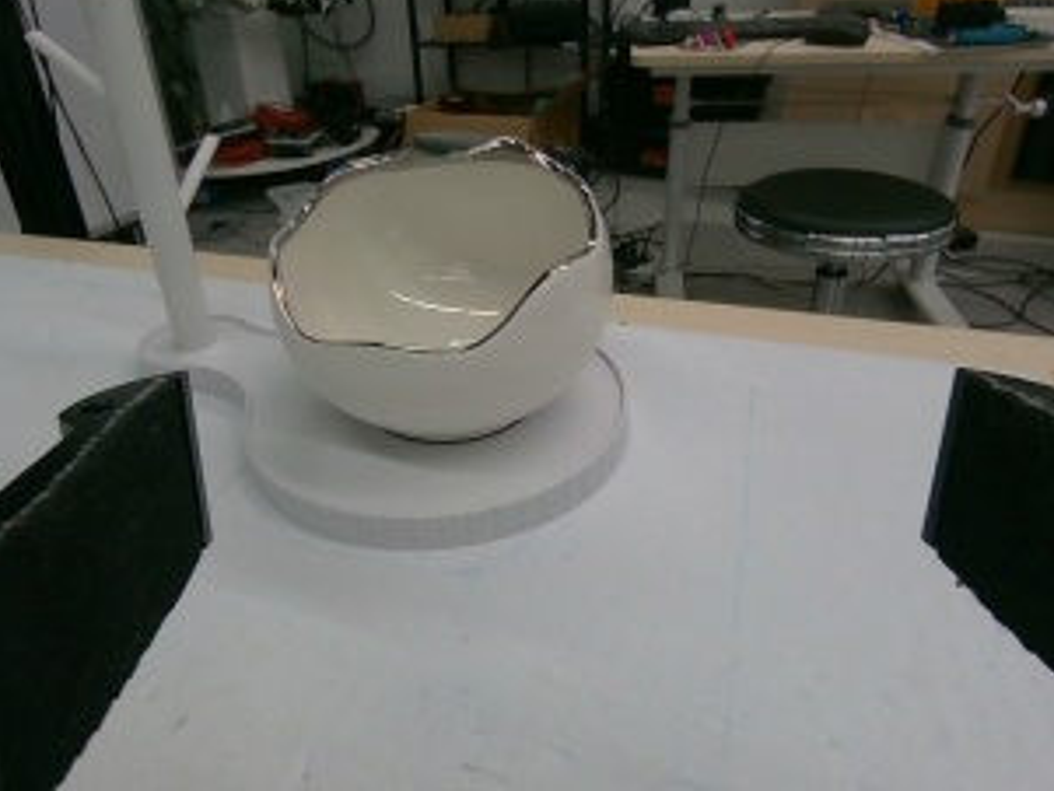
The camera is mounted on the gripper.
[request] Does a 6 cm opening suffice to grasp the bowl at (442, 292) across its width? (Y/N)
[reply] N
